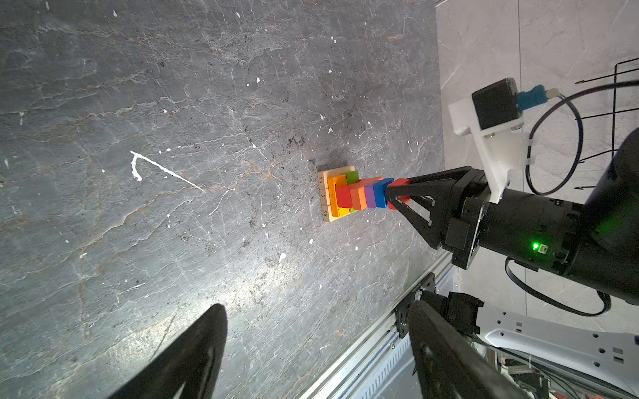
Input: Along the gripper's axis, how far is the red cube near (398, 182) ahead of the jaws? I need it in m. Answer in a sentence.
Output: Along where the gripper points, the separation between its tips and the red cube near (398, 182) is 0.186 meters.
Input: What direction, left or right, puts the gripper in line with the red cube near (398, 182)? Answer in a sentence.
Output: Relative to the end effector, the red cube near (398, 182) falls on the right.
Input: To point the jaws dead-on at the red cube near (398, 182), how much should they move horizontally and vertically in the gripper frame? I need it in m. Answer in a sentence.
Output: The sideways and vertical offset from the gripper's axis to the red cube near (398, 182) is 0.101 meters to the right and 0.029 meters down.
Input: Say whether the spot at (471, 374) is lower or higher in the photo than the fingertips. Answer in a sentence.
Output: In the photo, the spot at (471, 374) appears lower than the fingertips.
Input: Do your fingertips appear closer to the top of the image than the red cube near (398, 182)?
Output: No.
